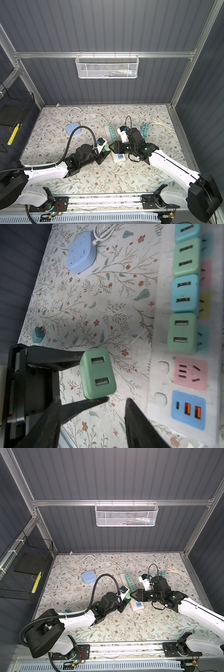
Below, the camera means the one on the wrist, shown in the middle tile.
**Question:** Distance from camera: which is greater, the loose teal plug located at x=37, y=337 or the spot at pixel x=21, y=371?
**Answer:** loose teal plug located at x=37, y=337

**Question:** Please tell me the depth of the mint-green two-port plug located at x=98, y=374 as seen from the camera. Use meters. Roughly is fine. Just the number.
**Answer:** 0.11

**Question:** What's the front-to-back distance from the spot at pixel x=154, y=252 to the spot at pixel x=91, y=282, relative to the camera? Use meters. Roughly is fine. Just the number.
**Answer:** 0.08

**Question:** Now determine: the spot at pixel x=42, y=396 or the spot at pixel x=8, y=317, which is farther from the camera?
**Answer:** spot at pixel x=8, y=317

**Question:** Pick the farther one: the spot at pixel x=120, y=404 or the spot at pixel x=38, y=285.
**Answer:** spot at pixel x=38, y=285

